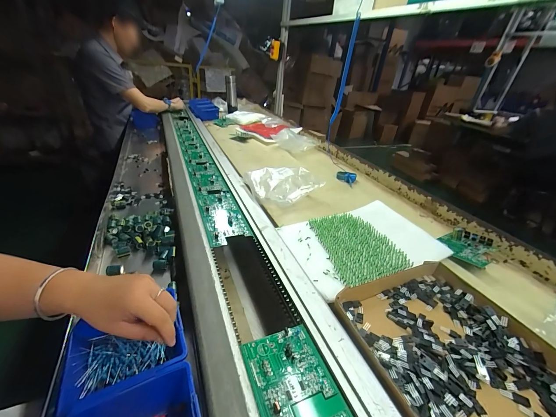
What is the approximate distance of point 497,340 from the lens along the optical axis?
1.138 feet

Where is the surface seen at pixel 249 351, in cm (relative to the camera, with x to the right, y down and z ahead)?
(-3.6, 18.5, 31.9)

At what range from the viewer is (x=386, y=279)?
0.413 metres

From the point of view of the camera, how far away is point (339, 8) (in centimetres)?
126.9

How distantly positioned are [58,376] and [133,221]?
36.4 cm

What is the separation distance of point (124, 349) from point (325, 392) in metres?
0.265

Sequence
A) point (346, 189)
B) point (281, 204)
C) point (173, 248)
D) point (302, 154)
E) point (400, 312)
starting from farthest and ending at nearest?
1. point (302, 154)
2. point (346, 189)
3. point (281, 204)
4. point (173, 248)
5. point (400, 312)

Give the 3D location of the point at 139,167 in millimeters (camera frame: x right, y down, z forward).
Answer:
(-520, -154, 927)

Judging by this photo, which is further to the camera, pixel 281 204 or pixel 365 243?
pixel 281 204

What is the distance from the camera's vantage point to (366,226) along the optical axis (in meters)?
0.567

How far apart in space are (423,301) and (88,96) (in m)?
1.743

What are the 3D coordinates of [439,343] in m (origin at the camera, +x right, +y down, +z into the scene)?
(0.226, 0.189, 0.346)

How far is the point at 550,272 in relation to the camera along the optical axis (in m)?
0.456

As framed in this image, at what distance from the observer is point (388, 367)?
0.312m

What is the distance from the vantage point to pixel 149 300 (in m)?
0.274

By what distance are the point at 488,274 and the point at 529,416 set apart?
0.249 metres

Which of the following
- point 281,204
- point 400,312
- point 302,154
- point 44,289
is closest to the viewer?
point 44,289

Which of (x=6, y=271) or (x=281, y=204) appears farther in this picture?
(x=281, y=204)

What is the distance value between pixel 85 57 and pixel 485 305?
1.793 metres

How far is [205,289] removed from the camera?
0.387 meters

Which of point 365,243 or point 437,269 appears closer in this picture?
point 437,269

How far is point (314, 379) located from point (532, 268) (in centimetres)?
48.9

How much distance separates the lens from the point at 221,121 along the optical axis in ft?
4.712
